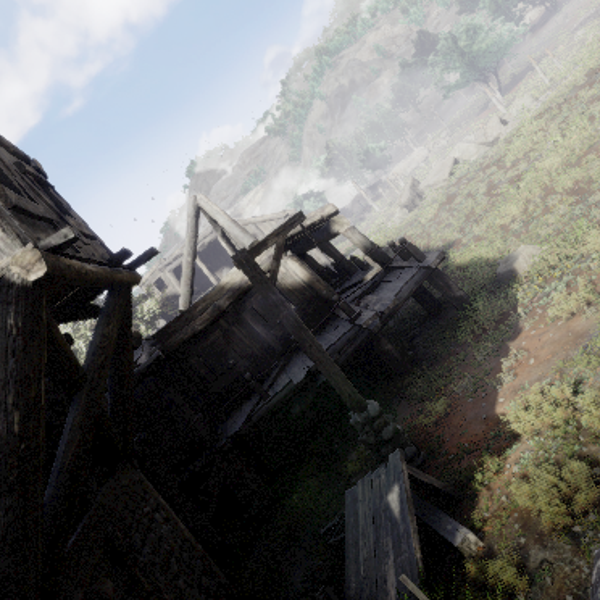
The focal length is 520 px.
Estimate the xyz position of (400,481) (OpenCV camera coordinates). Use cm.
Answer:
(126, 232, 733)

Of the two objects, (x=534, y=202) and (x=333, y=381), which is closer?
(x=333, y=381)

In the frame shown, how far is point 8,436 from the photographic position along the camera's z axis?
4539mm

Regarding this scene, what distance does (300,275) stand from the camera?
1544 cm

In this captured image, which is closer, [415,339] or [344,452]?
[344,452]

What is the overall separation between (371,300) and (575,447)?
318 inches

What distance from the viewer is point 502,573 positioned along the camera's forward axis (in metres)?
6.03

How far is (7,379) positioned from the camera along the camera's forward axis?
4.53 m

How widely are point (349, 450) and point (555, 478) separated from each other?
6.49m

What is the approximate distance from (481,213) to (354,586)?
15.9 m

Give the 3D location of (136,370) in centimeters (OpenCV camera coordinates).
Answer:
(-411, 171, 1272)

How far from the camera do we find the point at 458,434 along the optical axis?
942 centimetres

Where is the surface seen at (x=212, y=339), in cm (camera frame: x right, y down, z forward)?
(-263, 110, 1518)

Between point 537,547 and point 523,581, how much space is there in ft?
1.60

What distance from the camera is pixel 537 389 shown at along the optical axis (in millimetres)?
8722

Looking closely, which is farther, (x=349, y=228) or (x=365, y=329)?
(x=349, y=228)

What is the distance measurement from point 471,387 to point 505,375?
3.18ft

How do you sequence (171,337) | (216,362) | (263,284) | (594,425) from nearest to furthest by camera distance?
(594,425)
(263,284)
(171,337)
(216,362)

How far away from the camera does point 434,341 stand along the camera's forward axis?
46.7 ft

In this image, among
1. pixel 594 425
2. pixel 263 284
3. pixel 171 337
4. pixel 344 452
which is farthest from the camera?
pixel 171 337

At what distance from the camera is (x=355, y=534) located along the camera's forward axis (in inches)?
309

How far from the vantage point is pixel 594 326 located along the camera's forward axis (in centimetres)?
896

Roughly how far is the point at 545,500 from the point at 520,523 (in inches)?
20.4
